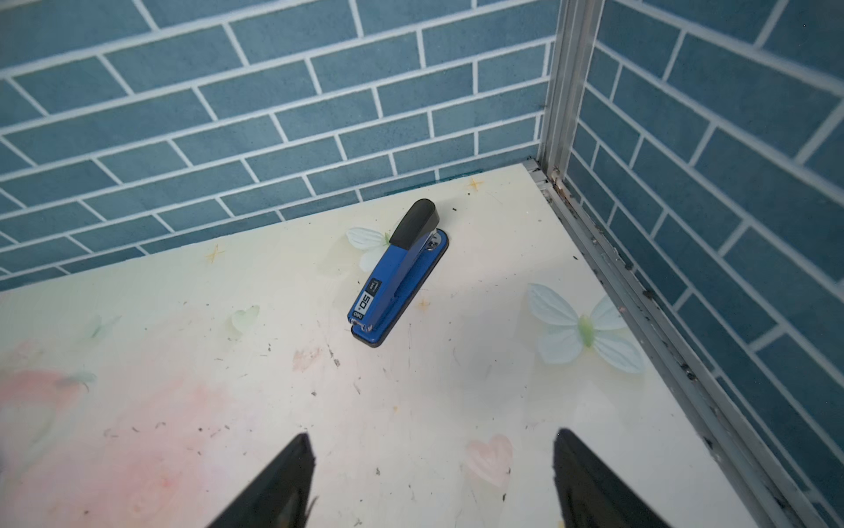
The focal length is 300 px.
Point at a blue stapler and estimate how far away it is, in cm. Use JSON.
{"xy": [414, 251], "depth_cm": 31.8}
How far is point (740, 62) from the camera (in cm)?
21.3
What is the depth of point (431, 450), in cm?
23.8
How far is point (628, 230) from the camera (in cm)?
36.0
